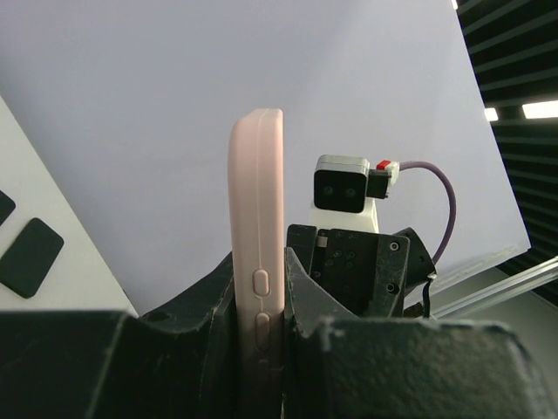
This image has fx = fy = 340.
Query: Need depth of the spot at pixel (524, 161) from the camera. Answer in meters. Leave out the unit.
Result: 2.716
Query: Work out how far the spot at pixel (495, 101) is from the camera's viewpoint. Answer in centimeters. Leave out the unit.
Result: 267.8
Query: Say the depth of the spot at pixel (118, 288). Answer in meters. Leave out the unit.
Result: 0.753
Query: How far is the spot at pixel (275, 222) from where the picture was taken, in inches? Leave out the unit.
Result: 3.1
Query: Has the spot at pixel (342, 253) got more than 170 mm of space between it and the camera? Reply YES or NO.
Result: YES.
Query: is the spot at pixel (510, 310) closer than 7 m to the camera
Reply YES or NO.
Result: YES.
